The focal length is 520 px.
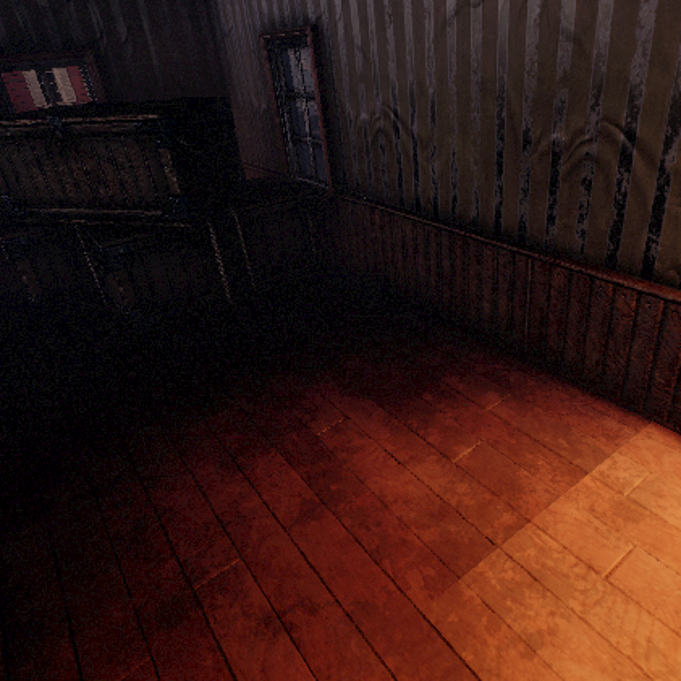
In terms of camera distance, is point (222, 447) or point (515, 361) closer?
point (222, 447)

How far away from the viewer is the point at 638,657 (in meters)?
1.93

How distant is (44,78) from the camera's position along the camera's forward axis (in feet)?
18.9

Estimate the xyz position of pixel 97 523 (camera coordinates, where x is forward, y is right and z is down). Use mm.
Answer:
(2996, -1299, 995)

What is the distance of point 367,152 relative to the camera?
459cm

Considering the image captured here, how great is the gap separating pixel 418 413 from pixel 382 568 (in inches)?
45.7

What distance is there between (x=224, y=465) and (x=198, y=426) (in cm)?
48

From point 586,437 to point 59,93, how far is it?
23.1m

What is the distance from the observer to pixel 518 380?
3.55 m

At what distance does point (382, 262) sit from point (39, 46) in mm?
4185

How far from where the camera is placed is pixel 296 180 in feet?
19.2

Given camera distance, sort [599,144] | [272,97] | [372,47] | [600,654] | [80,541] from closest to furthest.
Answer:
[600,654], [599,144], [80,541], [372,47], [272,97]

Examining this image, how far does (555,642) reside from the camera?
6.66 feet

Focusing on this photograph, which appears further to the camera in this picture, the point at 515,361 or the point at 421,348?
the point at 421,348

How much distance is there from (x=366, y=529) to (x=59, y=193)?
13.6 feet

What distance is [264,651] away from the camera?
2209 millimetres

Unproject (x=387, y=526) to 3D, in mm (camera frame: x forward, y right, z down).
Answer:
(2661, 256, 956)

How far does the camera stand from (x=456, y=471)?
2909 mm

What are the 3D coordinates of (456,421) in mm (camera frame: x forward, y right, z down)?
(3276, 765, 520)

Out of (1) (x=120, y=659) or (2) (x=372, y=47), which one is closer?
(1) (x=120, y=659)

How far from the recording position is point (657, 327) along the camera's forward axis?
2759 mm

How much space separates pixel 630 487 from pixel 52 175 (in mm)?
5119

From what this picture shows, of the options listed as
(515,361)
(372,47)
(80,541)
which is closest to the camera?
(80,541)
